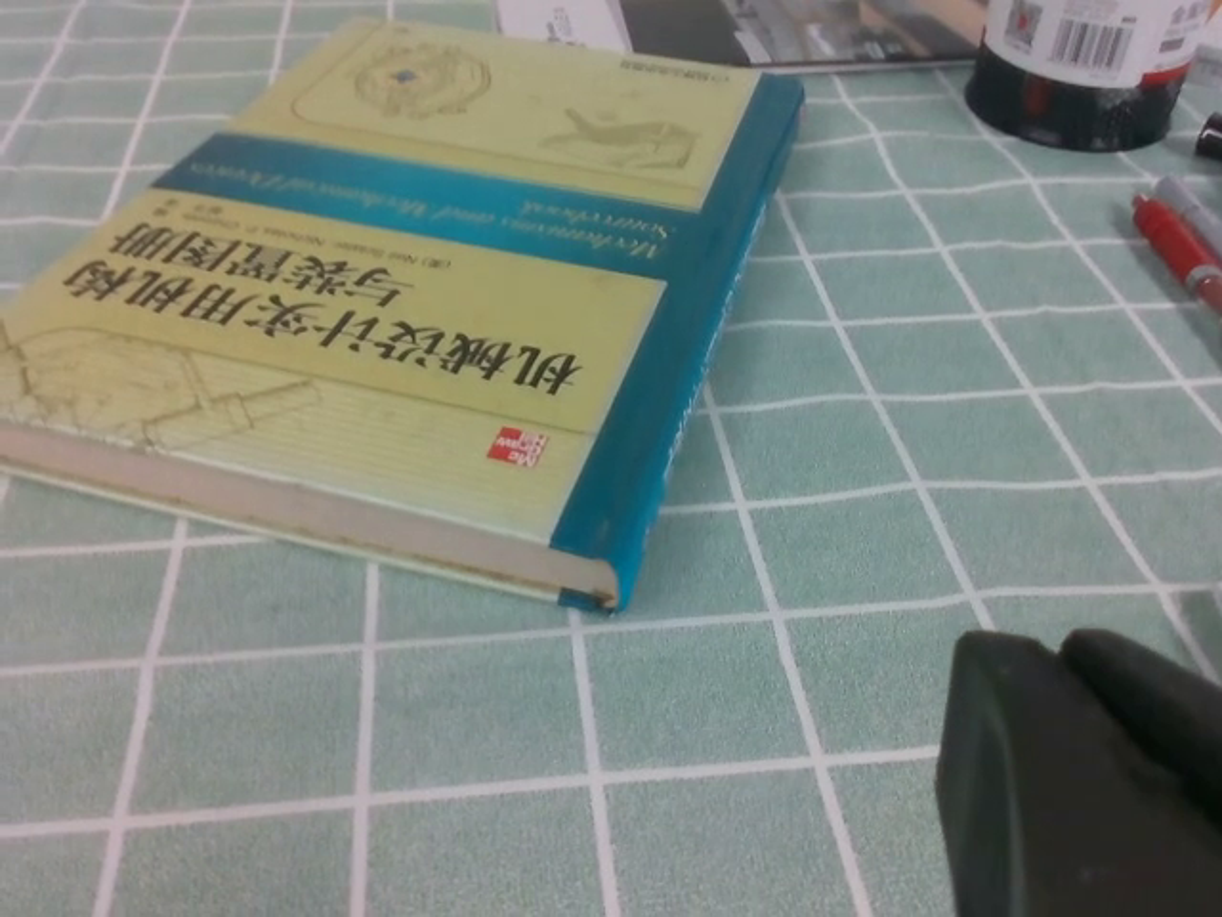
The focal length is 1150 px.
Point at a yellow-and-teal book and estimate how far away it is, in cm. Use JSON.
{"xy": [405, 325], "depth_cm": 32.8}
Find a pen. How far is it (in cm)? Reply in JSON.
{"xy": [1169, 234], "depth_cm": 40.3}
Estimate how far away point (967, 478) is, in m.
0.32
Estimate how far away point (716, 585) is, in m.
0.29
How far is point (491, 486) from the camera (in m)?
0.28
